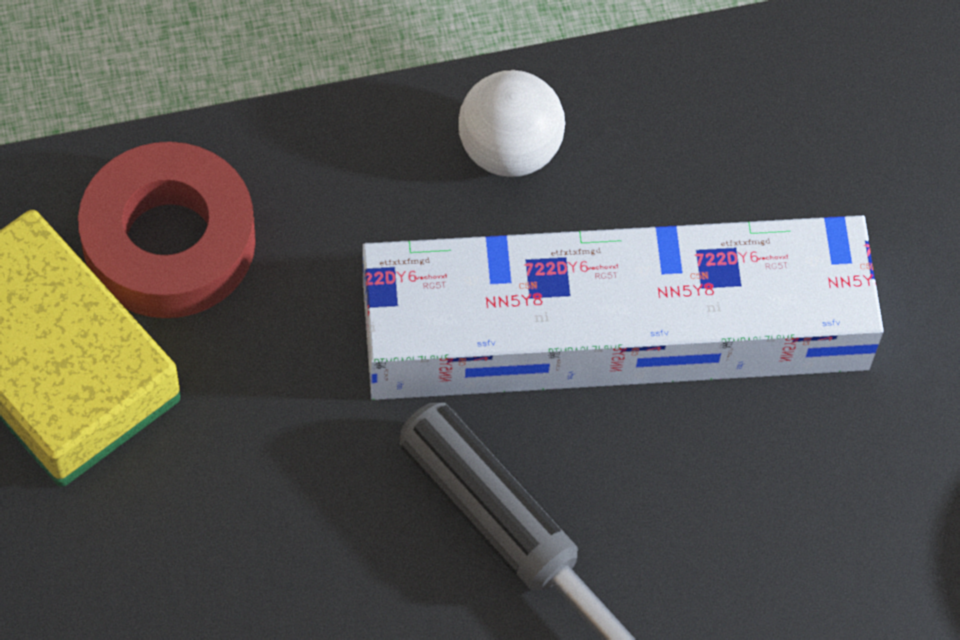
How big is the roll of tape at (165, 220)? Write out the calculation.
True size ≈ 6.7 cm
Edges: (159, 143), (174, 317)
Size in pixels = √((174 − 159)² + (317 − 143)²) = 175 px
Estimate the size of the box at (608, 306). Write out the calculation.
True size ≈ 18.5 cm
Edges: (366, 321), (875, 291)
Size in pixels = √((875 − 366)² + (321 − 291)²) = 510 px
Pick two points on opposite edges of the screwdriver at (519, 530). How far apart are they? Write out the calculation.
True size ≈ 2.4 cm
Edges: (495, 553), (544, 508)
Size in pixels = √((544 − 495)² + (553 − 508)²) = 67 px
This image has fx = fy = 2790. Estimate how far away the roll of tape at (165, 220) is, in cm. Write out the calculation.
Distance = focal length × true size / size in pixels = 2790 × 6.7 / 175 = 106.8 cm
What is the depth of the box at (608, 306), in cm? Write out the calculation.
Distance = focal length × true size / size in pixels = 2790 × 18.5 / 510 = 101.2 cm
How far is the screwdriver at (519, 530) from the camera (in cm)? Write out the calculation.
Distance = focal length × true size / size in pixels = 2790 × 2.4 / 67 = 99.9 cm
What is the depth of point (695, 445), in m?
1.01
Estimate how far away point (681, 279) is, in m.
1.01
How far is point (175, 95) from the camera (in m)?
2.15
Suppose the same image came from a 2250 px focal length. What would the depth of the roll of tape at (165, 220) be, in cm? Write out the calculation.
Distance = focal length × true size / size in pixels = 2250 × 6.7 / 175 = 86.1 cm
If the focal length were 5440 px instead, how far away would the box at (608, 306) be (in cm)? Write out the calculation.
Distance = focal length × true size / size in pixels = 5440 × 18.5 / 510 = 197.3 cm
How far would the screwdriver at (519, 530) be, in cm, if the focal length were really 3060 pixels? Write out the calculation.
Distance = focal length × true size / size in pixels = 3060 × 2.4 / 67 = 109.6 cm
